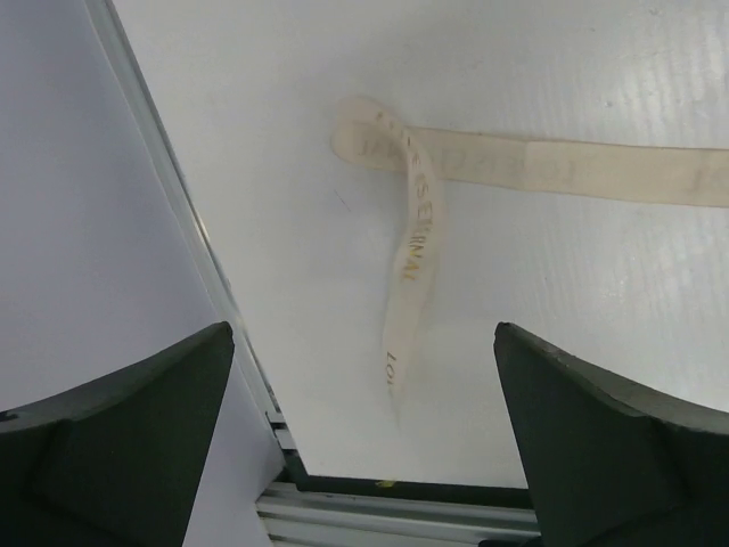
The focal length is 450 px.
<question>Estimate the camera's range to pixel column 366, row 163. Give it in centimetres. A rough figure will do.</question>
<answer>26 centimetres.</answer>
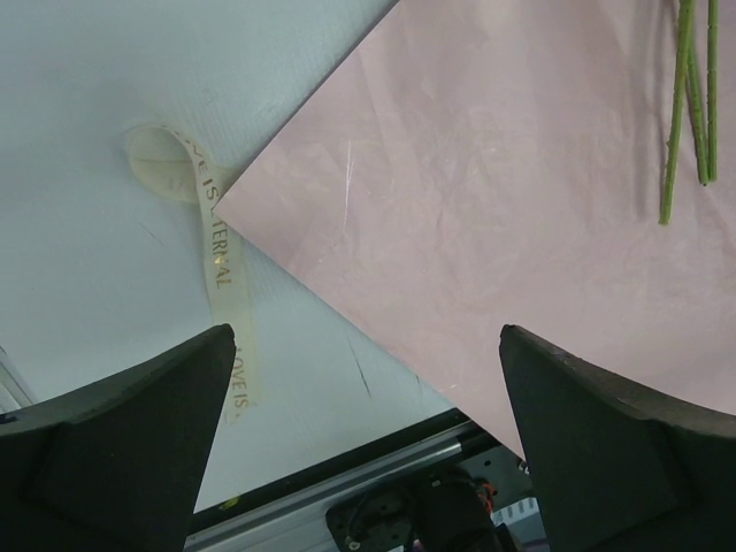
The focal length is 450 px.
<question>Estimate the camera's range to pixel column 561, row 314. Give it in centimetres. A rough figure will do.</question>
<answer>37 centimetres.</answer>
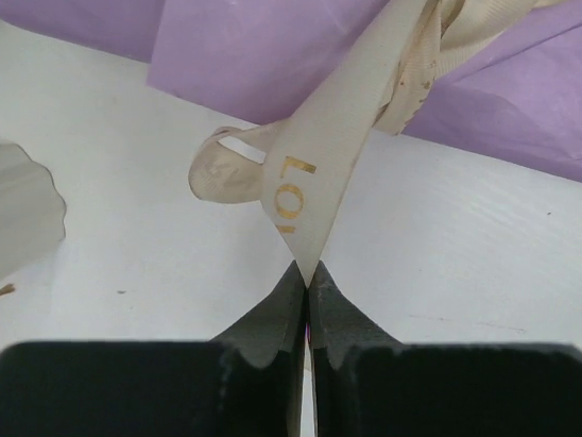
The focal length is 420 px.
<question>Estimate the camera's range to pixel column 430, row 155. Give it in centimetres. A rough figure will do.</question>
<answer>20 centimetres.</answer>
